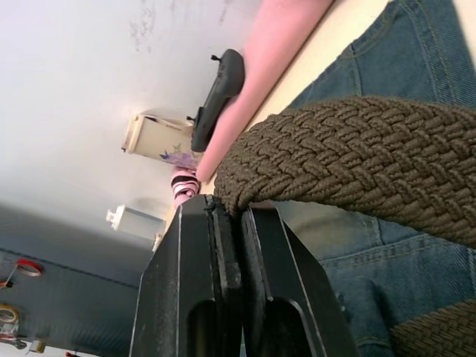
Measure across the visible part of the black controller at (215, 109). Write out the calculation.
Real size ≈ 21.2 cm
Edge pixels: (204, 151), (233, 50)
Apparent size = √((233 - 204)² + (151 - 50)²) = 105 px
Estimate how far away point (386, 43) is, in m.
0.27
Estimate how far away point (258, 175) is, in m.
0.07
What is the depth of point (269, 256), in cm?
6.3
